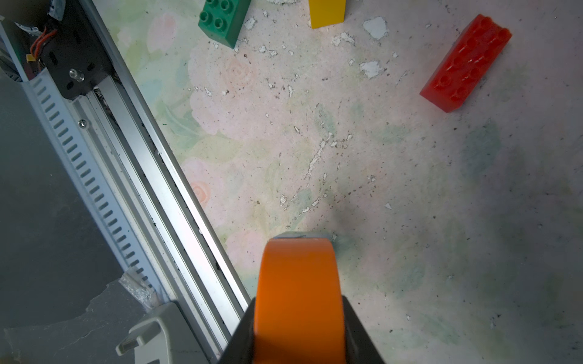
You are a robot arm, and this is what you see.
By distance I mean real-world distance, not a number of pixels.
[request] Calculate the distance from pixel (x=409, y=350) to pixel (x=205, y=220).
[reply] 0.261m
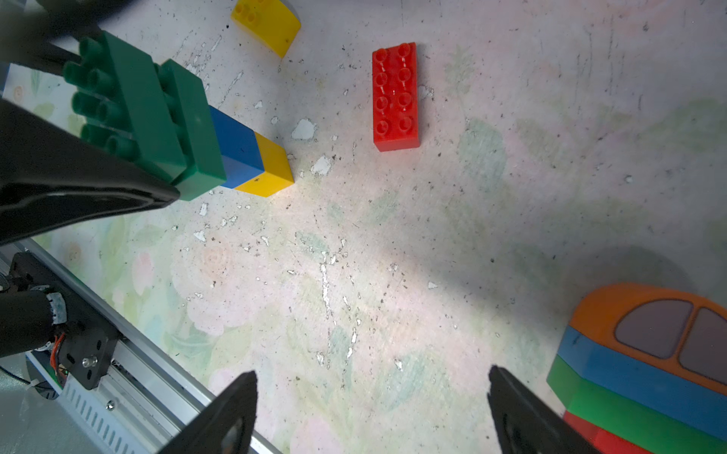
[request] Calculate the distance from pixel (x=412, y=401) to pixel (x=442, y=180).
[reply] 0.155m
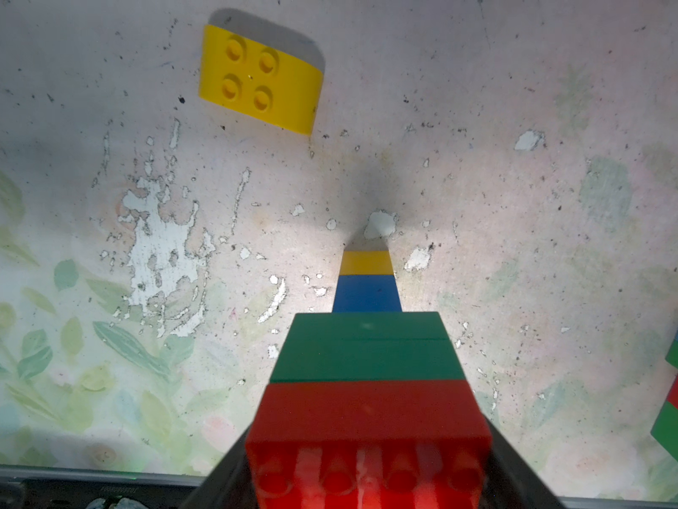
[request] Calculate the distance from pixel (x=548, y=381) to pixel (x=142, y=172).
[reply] 0.323m
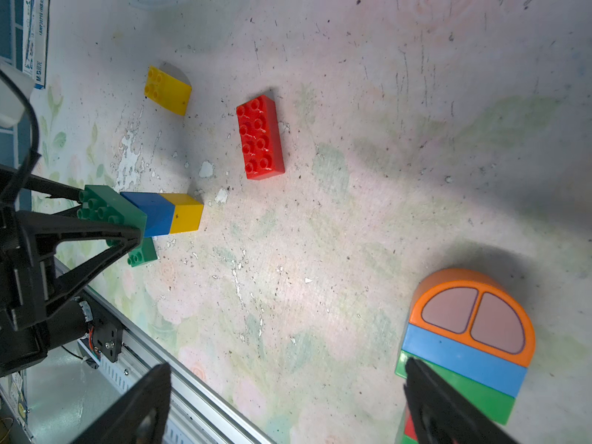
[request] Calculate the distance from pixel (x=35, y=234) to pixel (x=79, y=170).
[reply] 0.359m
